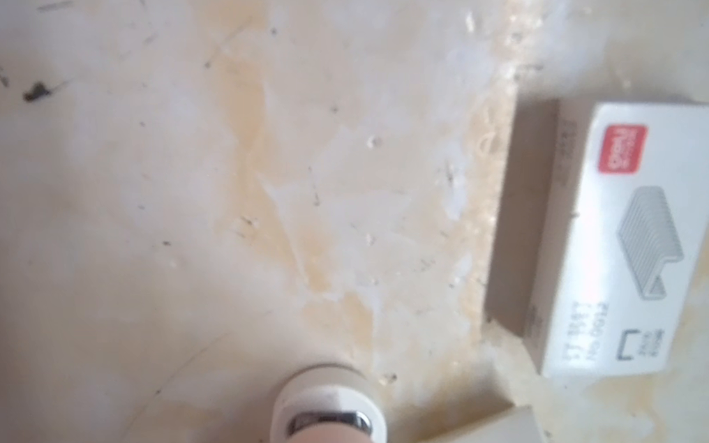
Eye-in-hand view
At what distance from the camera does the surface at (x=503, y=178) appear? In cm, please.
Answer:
10.6cm
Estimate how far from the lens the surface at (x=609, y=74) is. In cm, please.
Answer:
10.3cm
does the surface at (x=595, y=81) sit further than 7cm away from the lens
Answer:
yep
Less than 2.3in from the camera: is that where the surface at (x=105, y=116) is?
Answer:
nope
